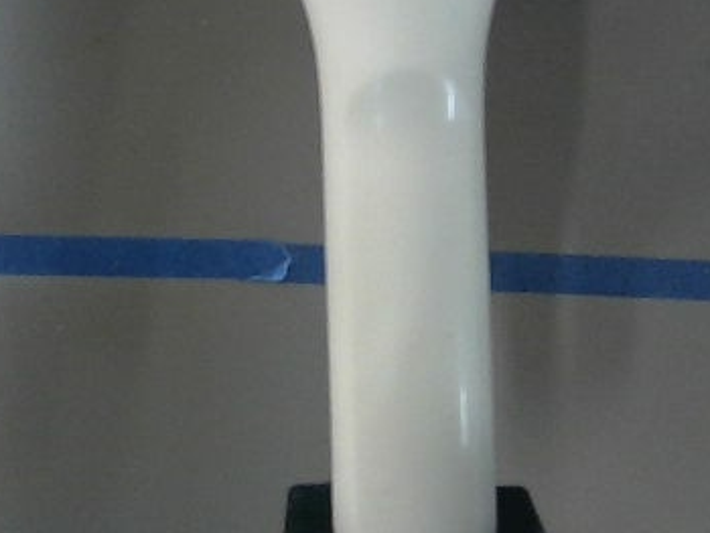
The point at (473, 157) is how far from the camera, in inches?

5.1 inches

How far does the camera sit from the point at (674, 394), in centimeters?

22.7 centimeters

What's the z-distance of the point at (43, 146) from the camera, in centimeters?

20.3 centimeters

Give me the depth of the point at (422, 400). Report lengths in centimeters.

12.9 centimeters

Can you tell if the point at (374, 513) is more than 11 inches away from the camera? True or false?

false

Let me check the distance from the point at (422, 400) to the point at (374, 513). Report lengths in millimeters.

17 millimeters

